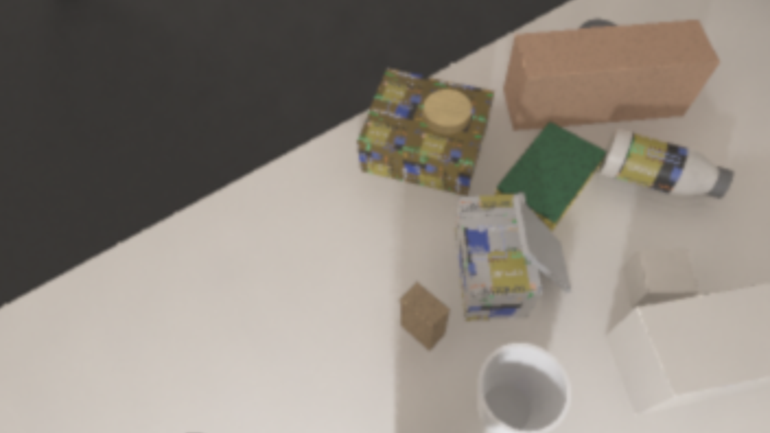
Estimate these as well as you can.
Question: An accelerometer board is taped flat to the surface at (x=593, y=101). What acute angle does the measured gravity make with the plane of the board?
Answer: 0°.

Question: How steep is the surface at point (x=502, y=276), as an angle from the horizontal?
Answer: 0°.

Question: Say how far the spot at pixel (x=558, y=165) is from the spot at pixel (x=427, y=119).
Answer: 14 centimeters.

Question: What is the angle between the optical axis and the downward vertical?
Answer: 32°.

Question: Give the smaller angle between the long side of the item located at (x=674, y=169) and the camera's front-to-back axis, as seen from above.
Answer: 64°.

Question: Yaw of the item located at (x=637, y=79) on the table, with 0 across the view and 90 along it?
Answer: 5°.

